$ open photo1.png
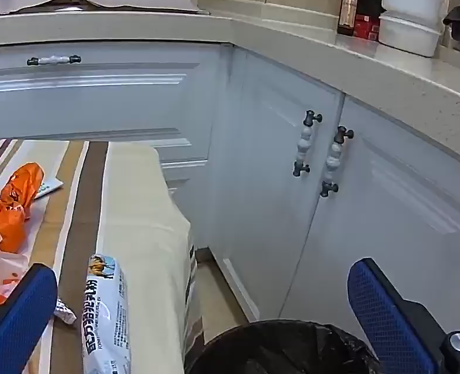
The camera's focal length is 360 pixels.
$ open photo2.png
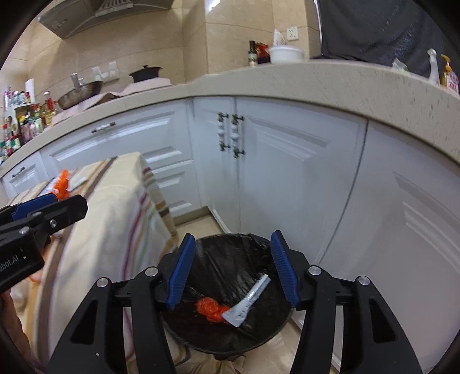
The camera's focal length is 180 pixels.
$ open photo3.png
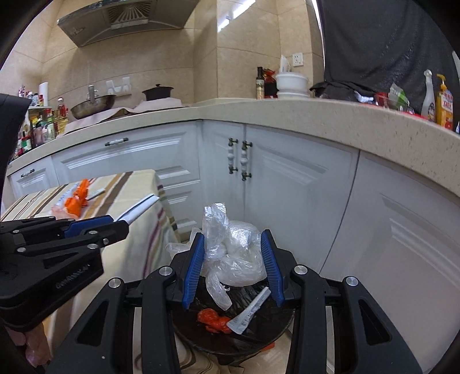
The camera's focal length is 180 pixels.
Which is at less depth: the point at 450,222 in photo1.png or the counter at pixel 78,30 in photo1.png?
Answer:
point at 450,222 in photo1.png
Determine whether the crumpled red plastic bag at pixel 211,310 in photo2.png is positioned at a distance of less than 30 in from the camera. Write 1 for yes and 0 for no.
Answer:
1
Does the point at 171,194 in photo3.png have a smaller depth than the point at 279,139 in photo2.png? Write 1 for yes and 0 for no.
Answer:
0
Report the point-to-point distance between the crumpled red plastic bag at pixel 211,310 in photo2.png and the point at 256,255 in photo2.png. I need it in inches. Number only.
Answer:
6.3
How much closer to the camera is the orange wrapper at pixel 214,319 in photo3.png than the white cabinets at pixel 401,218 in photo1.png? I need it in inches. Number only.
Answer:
4.4
